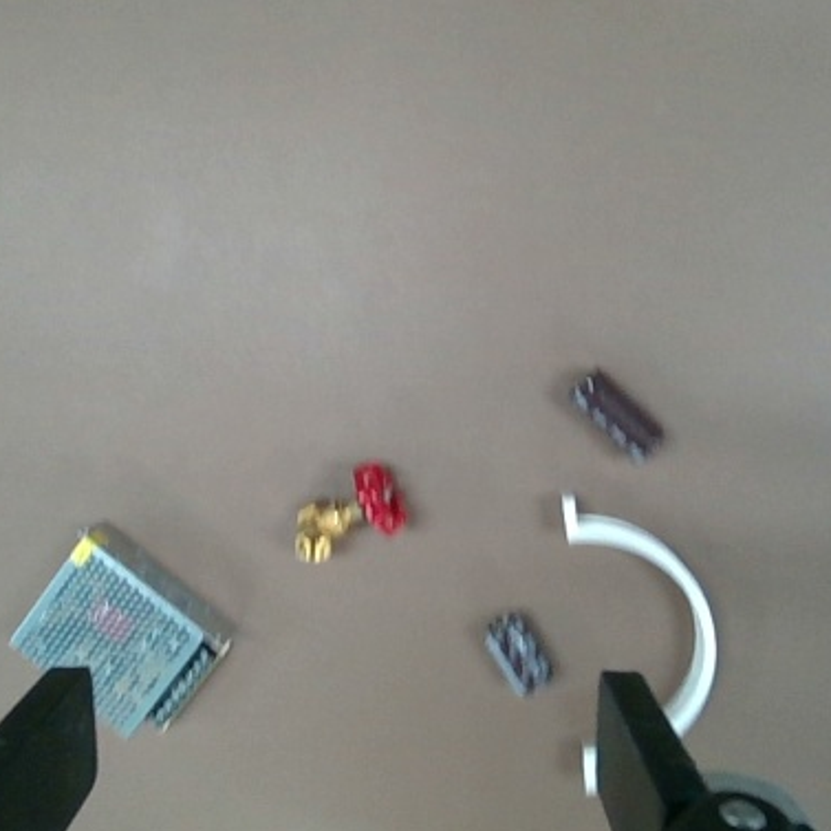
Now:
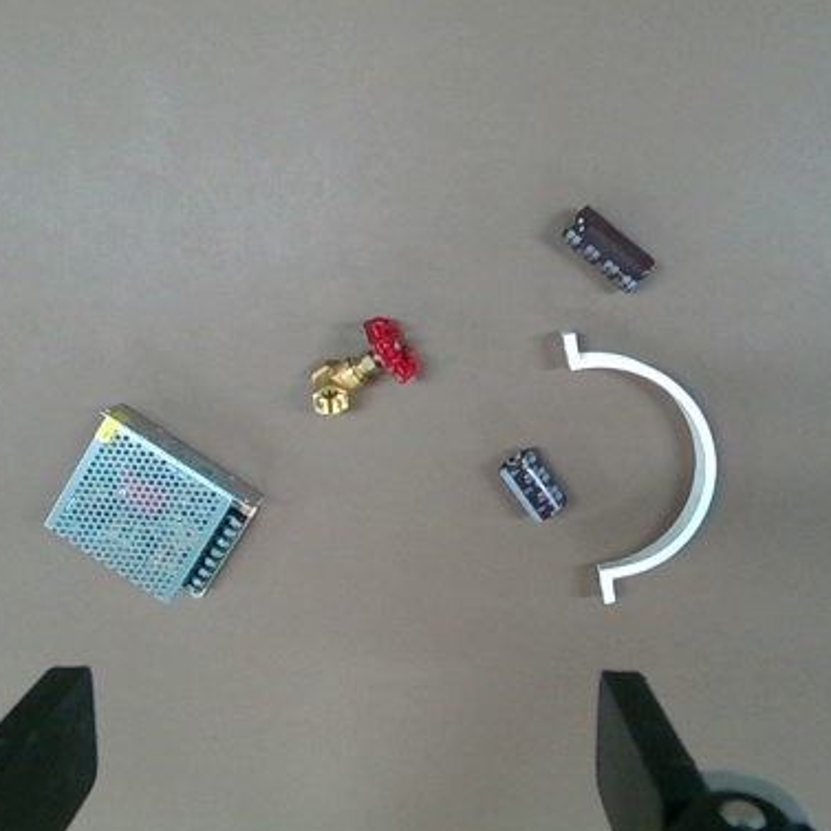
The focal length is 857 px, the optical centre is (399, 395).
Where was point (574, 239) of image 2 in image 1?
[581, 399]
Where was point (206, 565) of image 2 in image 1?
[171, 699]
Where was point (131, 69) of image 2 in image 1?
[147, 187]
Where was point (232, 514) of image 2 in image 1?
[203, 650]
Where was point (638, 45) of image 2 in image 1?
[663, 207]
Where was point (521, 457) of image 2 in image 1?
[508, 620]
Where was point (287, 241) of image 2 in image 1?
[286, 373]
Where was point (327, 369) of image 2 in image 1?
[314, 510]
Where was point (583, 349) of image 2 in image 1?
[582, 515]
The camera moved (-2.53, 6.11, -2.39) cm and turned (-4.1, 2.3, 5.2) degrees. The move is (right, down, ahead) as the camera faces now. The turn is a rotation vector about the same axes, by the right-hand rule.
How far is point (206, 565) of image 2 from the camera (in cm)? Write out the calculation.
In image 1: (171, 699)
Lens distortion: small
With the camera's turn undone = (171, 699) rotated by (4.1, -2.3, -5.2) degrees = (165, 655)
Disparity in y = 655 - 565 = 90 px
Pixels from centre = 655 - 395 = 260 px
Depth = (focal length * move down - pixels from centre * move ahead) / disparity = (857 * 6.11 - 260 * (-2.39)) / 90 = (5236.27 - (-621.4)) / 90 = 5857.67 / 90 = 65.1 cm
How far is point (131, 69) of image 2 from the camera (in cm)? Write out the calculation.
In image 1: (147, 187)
Lens distortion: small
With the camera's turn undone = (147, 187) rotated by (4.1, -2.3, -5.2) degrees = (82, 144)
Disparity in y = 144 - 69 = 75 px
Pixels from centre = 144 - 395 = -251 px
Depth = (focal length * move down - pixels from centre * move ahead) / disparity = (857 * 6.11 - (-251) * (-2.39)) / 75 = (5236.27 - 599.89) / 75 = 4636.38 / 75 = 61.8 cm
